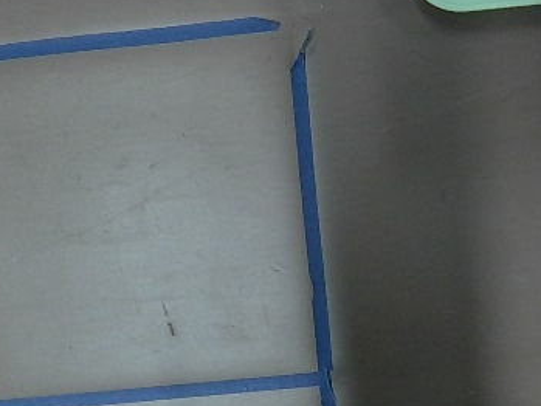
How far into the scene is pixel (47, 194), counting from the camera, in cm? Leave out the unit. 48.3
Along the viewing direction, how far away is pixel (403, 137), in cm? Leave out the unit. 46.5
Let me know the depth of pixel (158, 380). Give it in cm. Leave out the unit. 50.3
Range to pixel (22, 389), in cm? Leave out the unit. 50.9
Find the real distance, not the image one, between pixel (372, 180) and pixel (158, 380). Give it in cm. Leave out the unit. 20.1
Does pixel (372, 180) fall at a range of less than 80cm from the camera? yep
